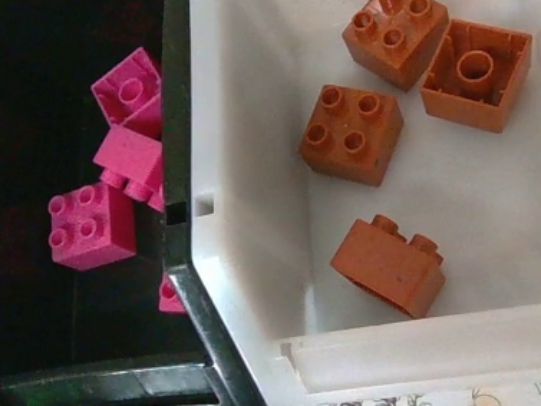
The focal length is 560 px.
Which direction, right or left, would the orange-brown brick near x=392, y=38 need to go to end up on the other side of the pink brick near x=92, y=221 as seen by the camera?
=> Left
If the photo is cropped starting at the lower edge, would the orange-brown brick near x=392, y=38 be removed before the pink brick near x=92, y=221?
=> No
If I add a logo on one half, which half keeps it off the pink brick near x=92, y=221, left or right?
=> Right
